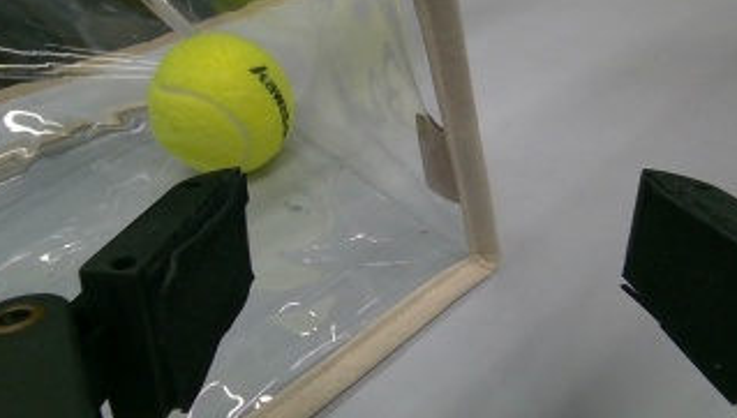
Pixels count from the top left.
- depth at the bag wall seen at [352, 88]: 315 millimetres
- depth at the spot at [206, 241]: 84 millimetres
- depth at the spot at [627, 305]: 163 millimetres
- depth at the spot at [705, 165]: 211 millimetres
- depth at the spot at [206, 319]: 84 millimetres
- depth at the spot at [24, 248]: 237 millimetres
- camera distance difference the spot at [680, 10] vs the spot at [204, 188]: 250 millimetres
